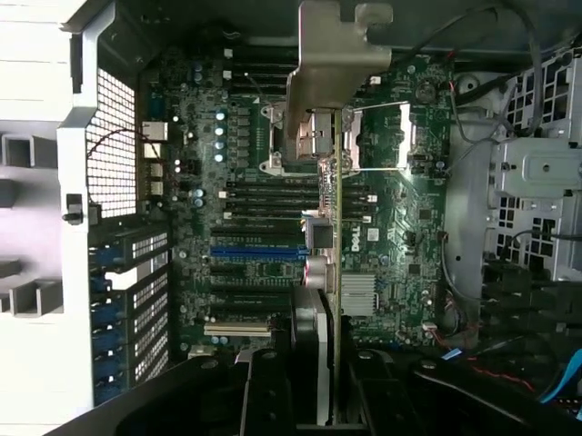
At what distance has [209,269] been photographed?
0.377 metres

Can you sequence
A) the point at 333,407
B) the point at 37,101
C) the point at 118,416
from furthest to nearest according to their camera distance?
the point at 37,101
the point at 333,407
the point at 118,416

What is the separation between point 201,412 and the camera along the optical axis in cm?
9.6

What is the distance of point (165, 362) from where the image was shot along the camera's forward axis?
36.1 centimetres

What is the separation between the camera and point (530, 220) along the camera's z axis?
1.105ft

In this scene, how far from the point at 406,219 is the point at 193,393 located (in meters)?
0.323

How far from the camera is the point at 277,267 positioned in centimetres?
37.8

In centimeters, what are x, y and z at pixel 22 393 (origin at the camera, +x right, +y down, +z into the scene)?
(-30.6, 19.6, 40.4)

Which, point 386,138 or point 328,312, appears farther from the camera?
point 386,138

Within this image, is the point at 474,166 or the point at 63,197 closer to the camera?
the point at 63,197

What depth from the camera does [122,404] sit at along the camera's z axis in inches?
3.20

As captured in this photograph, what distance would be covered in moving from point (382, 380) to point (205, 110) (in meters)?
0.329

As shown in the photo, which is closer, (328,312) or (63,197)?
(328,312)

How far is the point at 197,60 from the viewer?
1.171 ft

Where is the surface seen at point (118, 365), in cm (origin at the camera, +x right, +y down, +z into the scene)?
(-12.9, 10.8, 26.7)

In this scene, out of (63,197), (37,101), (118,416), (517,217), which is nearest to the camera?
(118,416)

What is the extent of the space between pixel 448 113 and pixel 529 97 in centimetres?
7.3

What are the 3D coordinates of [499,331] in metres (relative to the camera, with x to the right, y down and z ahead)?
(0.188, 0.098, 0.317)

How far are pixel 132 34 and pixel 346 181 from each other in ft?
0.745

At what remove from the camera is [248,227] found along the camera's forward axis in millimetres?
371

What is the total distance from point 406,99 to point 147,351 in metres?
0.346

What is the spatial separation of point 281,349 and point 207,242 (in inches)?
10.68

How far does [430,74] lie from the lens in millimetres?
362
